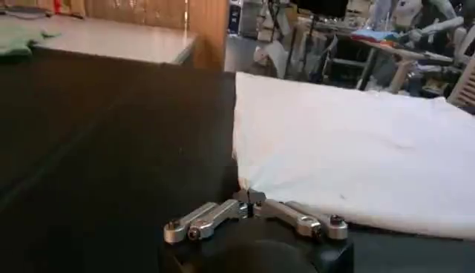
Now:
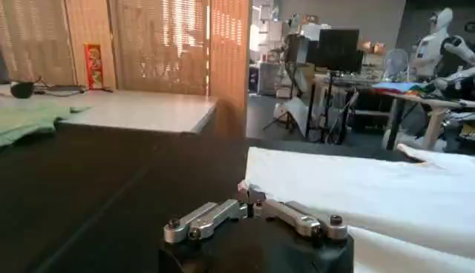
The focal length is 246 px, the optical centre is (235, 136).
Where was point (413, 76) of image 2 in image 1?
[392, 26]
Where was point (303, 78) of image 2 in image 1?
[285, 20]
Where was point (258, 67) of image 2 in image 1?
[240, 5]
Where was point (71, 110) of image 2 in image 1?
[43, 34]
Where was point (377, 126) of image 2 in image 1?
[352, 76]
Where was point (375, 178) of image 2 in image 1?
[329, 109]
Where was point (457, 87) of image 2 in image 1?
[430, 40]
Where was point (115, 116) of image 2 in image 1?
[91, 44]
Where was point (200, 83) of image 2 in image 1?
[178, 17]
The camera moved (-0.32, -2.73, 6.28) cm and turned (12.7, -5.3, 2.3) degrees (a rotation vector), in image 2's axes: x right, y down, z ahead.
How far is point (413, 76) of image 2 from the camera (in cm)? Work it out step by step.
In image 1: (392, 26)
Lens distortion: small
With the camera's turn undone = (392, 26) rotated by (-12.7, 5.3, -2.3) degrees = (409, 75)
Parallax in x = 409 − 413 = -4 px, too small to triangulate
Depth ≈ 269.2 cm
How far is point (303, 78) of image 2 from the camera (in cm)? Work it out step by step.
In image 1: (285, 20)
Lens distortion: small
With the camera's turn undone = (285, 20) rotated by (-12.7, 5.3, -2.3) degrees = (301, 77)
Parallax in x = 301 − 303 = -2 px, too small to triangulate
Depth ≈ 394.2 cm
